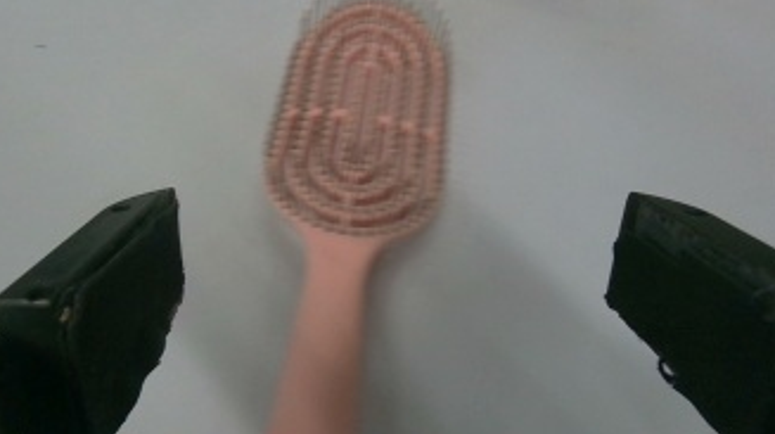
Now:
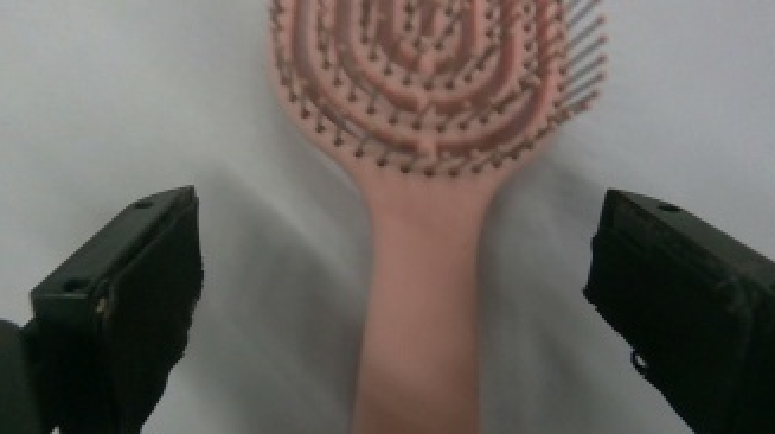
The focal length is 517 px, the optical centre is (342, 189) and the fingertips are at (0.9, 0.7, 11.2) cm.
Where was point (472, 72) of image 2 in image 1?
[378, 184]
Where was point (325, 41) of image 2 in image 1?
[296, 164]
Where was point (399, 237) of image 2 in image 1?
[318, 268]
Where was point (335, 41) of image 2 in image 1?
[301, 164]
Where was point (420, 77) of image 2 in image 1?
[346, 184]
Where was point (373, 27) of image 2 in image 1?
[323, 158]
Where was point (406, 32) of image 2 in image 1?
[342, 161]
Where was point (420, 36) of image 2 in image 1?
[350, 164]
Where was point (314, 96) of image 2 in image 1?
[285, 190]
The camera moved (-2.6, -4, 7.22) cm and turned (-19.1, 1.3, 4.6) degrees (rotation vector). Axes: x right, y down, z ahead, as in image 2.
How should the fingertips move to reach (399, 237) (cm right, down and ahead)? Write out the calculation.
In image 1: (318, 268)
Lens distortion: small
Corrected for the turn = (318, 268) rotated by (19.1, -1.3, -4.6) degrees = (305, 96)
Shift in y = 96 - 237 = -141 px
Pixels from centre = 96 - 189 = -93 px
Depth = (focal length * move down - pixels from centre * move ahead) / shift = (517 * (-4) - (-93) * 7.22) / (-141) = (-2068 - (-671.46)) / (-141) = -1396.54 / (-141) = 9.9 cm
Right of the camera = (x - centre x) * depth / focal length = (399 - 342) * 9.9 / 517 = 1.1 cm
Down from the camera = (y - centre y) * depth / focal length = (237 - 189) * 9.9 / 517 = 0.9 cm
From the fingertips = (right, down, depth) - fingertips = (1.1, 0.9, 9.9) - (0.9, 0.7, 11.2) = (0.2, 0.2, -1.3) cm
Would closing now pinch that exact spot? yes
